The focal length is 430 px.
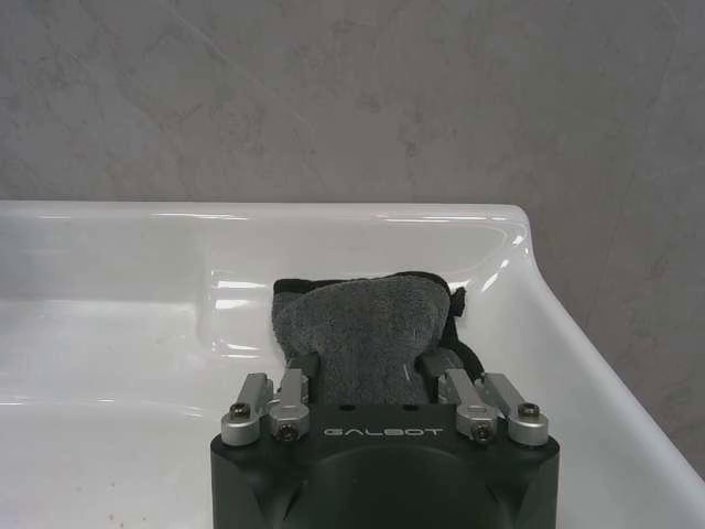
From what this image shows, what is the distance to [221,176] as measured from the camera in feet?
0.91

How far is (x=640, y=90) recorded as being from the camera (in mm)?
250

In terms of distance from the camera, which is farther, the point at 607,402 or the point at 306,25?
the point at 306,25

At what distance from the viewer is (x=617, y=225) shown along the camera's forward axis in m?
0.30

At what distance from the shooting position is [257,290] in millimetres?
287

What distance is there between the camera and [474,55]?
24.1cm

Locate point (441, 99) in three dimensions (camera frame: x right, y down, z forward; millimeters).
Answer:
(55, -99, 253)

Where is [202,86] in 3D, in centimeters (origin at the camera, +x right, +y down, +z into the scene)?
(-8.5, -10.7, 25.1)

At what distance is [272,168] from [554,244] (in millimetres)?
206

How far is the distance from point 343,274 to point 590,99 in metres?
0.18

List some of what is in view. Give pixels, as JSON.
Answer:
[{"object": "bunched towel", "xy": [364, 325]}]

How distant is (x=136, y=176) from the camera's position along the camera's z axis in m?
0.28

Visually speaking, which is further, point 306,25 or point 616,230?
point 616,230

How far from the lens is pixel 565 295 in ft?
1.10

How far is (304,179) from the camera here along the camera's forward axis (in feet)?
0.91

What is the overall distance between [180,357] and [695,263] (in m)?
0.38

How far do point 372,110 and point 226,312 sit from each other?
157mm

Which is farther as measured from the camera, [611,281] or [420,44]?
[611,281]
